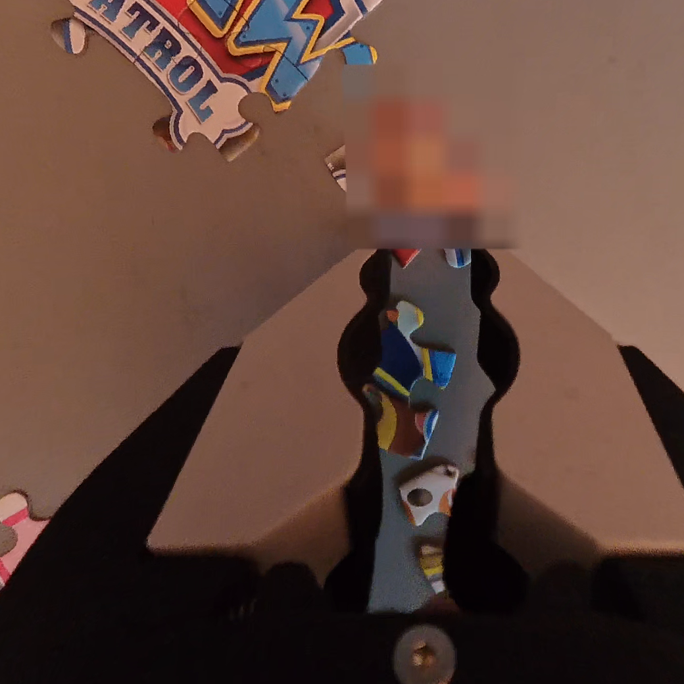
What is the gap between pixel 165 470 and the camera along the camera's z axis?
7.9cm

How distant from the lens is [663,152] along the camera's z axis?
0.137 metres

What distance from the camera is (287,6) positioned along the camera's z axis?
15.1cm

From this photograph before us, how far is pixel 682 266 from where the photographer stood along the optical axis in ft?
0.457

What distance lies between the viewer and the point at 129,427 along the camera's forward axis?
0.564ft

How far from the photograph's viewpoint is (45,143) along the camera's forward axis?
0.549ft

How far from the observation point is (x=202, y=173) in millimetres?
161

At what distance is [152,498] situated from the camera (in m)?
0.075

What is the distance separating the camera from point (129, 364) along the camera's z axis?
0.170 meters
